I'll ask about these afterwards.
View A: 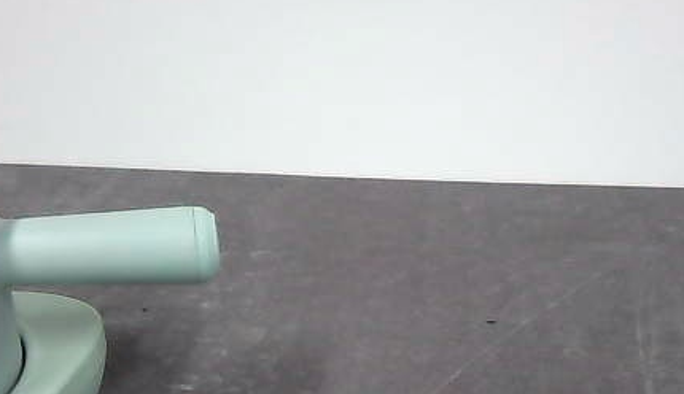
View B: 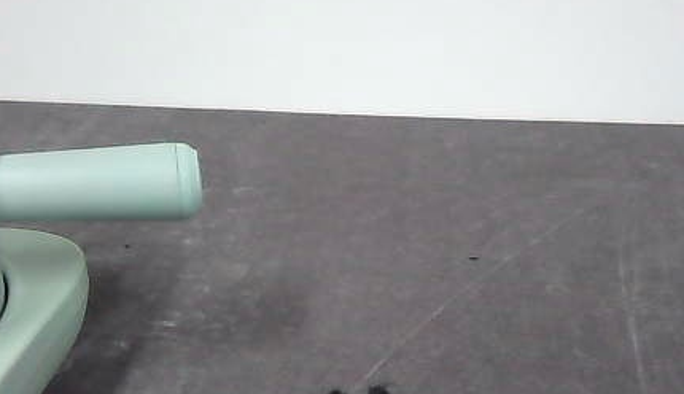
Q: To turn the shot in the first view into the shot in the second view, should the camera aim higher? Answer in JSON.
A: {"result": "no"}
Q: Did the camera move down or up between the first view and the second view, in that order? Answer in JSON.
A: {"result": "down"}
